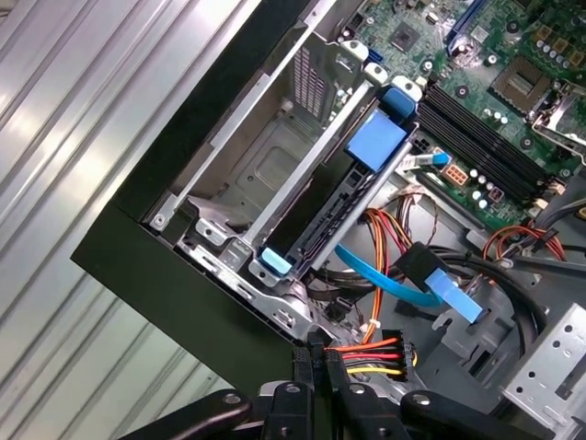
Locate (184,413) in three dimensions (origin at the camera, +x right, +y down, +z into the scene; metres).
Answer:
(-0.027, 0.049, 0.091)

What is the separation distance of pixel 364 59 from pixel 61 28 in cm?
32.7

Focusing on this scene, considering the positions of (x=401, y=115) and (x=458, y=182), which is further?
(x=458, y=182)

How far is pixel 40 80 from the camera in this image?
0.35 meters

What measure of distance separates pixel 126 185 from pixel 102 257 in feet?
0.12

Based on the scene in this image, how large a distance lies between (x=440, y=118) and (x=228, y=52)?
8.68 inches

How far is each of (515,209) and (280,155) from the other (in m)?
0.22

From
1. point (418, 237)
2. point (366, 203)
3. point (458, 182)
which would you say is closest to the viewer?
point (366, 203)

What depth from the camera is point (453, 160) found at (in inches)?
12.93

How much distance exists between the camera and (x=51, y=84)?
35.4 centimetres

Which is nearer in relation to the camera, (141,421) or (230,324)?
(230,324)

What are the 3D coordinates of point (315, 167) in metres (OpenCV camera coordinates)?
(0.012, -0.029, 0.198)

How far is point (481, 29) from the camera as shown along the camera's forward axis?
32.9 cm

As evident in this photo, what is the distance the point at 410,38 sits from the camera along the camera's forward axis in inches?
12.97

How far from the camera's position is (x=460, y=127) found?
325 mm

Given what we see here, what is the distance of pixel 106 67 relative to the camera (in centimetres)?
35.4

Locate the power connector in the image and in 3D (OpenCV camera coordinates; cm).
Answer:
[394, 355], at (4.9, 6.6, 17.6)

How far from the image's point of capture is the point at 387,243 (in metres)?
0.31
